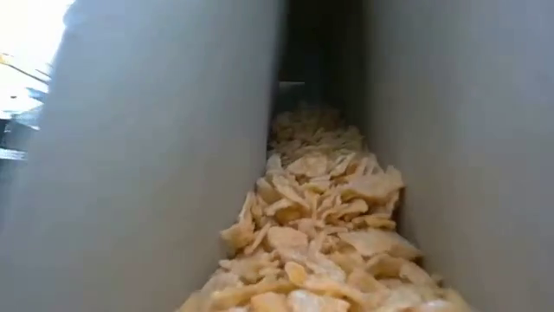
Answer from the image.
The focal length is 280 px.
- distance camera the surface at (480, 249)
Report lengths in cm. Round it.
= 7
- The surface at (549, 274) and the surface at (442, 273): how much farther off is the second one in cm? Round it.
= 3
- Need depth of the surface at (488, 223) from the camera. Report lengths in cm. Round it.
= 7
- Compute the depth of the surface at (483, 272) in camera coordinates. Report lengths in cm. Round it.
= 7
- Looking at this photo, what's the depth of the surface at (504, 249) in cm? Round it.
= 6
- Between the surface at (504, 249) and the surface at (549, 274), what's the distance in cm? Round it.
= 1
- Tell me the distance between the surface at (548, 264) and the surface at (442, 273). Report lengths in cm. Round it.
= 3
- Determine whether the surface at (548, 264) is positioned at a distance of less than 8 cm from the camera.
= yes
